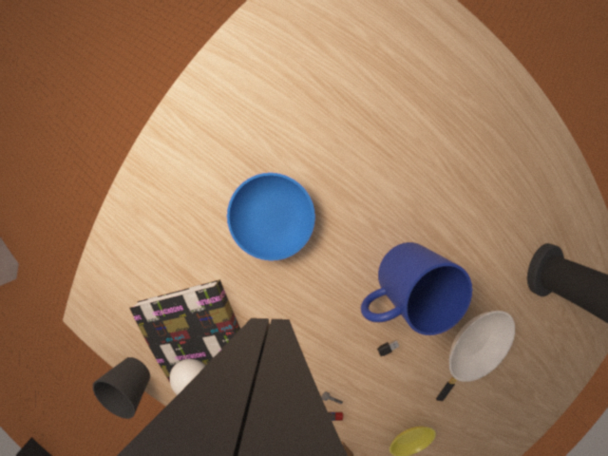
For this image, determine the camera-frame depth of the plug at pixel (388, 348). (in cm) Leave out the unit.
34.4
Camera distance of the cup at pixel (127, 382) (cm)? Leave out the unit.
29.6
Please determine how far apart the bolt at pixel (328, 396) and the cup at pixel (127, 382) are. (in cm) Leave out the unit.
29.5
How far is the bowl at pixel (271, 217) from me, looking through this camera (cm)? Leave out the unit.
31.9
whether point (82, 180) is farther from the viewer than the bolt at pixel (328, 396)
Yep
